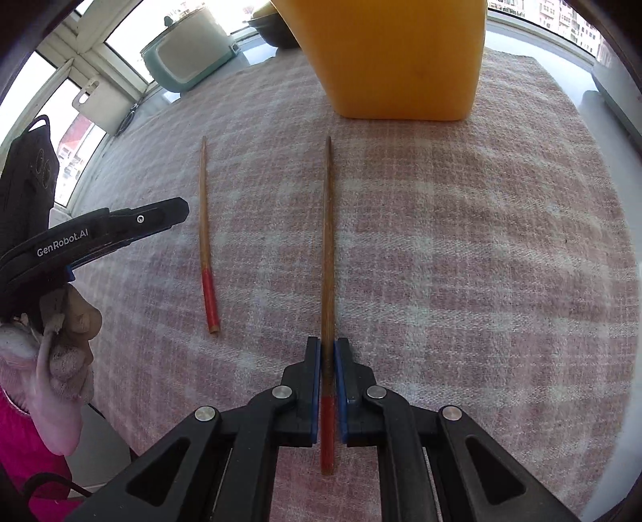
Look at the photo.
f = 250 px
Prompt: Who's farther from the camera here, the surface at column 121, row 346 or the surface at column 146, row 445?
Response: the surface at column 121, row 346

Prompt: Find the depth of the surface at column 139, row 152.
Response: 11.7 inches

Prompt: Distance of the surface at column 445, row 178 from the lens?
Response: 5.3 inches

